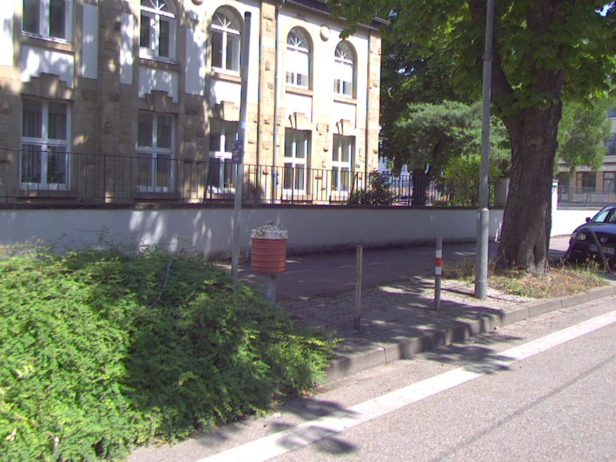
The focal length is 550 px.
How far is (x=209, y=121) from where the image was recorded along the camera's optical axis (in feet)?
57.0

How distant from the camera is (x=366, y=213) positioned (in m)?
12.6

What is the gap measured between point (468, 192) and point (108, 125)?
10875 millimetres

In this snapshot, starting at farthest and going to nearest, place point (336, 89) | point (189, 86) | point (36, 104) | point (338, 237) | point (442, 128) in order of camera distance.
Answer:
point (442, 128) → point (336, 89) → point (189, 86) → point (36, 104) → point (338, 237)

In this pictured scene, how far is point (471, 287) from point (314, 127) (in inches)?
489

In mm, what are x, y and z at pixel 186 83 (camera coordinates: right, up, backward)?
(-3658, 4242, -15948)

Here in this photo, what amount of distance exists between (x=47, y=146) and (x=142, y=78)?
3.16 m

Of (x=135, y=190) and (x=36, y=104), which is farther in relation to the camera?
(x=135, y=190)

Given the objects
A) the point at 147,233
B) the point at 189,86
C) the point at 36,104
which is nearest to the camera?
the point at 147,233

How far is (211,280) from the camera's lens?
8078 millimetres

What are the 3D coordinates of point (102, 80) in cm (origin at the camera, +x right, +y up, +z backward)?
(-551, 387, -1408)

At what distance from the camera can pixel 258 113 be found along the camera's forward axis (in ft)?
58.6

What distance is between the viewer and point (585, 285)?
8874 mm

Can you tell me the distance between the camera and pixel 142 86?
15053 millimetres

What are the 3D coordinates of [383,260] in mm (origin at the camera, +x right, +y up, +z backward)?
(1470, -556, -10839)

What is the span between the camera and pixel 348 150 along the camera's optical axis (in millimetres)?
21503

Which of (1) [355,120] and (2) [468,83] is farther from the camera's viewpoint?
(1) [355,120]

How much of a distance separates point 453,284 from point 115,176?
384 inches

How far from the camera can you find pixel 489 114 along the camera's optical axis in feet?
25.6

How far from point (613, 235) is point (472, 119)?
14786 millimetres

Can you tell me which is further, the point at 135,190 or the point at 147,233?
the point at 135,190

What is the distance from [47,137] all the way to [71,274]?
37.7 feet

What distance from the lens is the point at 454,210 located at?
15.1m
